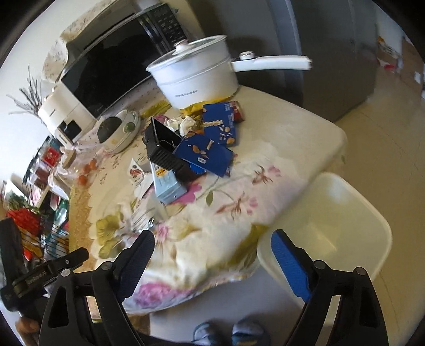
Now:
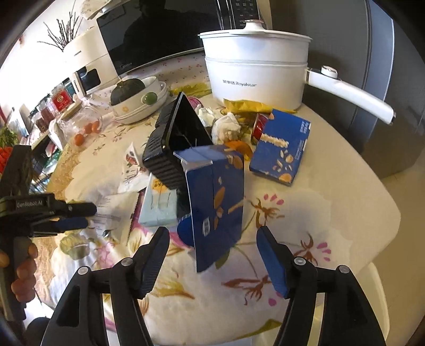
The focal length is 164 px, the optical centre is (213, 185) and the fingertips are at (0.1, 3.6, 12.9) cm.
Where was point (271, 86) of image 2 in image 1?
[208, 86]
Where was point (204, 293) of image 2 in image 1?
[207, 223]
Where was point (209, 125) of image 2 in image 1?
[177, 129]
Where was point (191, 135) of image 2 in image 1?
[168, 140]
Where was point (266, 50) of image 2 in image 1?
[195, 65]
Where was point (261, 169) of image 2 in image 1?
[214, 142]
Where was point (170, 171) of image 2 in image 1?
[167, 155]
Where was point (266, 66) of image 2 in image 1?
[199, 75]
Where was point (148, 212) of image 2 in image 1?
[160, 188]
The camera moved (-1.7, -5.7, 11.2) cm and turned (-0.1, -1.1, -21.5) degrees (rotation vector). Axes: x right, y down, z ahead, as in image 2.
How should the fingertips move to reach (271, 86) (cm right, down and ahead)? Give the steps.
In image 1: (208, 86)
Lens distortion: too large to triangulate
Depth ≈ 23.3 cm
Right of the camera ≈ 10.1 cm
Down from the camera ≈ -17.3 cm
From the fingertips = (right, down, depth) − fingertips = (10.1, -17.3, 23.3) − (0.1, 3.6, 12.9) = (10.0, -20.9, 10.4) cm
Would the fingertips close on that exact spot? no
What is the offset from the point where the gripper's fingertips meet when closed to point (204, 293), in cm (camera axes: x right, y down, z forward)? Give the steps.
In image 1: (207, 223)
Lens distortion: too large to triangulate
Depth ≈ 13.8 cm
Right of the camera ≈ -0.9 cm
Down from the camera ≈ 10.8 cm
From the fingertips = (right, down, depth) − fingertips = (-0.9, 10.8, 13.8) − (0.1, 3.6, 12.9) = (-1.0, 7.2, 0.9) cm
Would the fingertips close on that exact spot? no
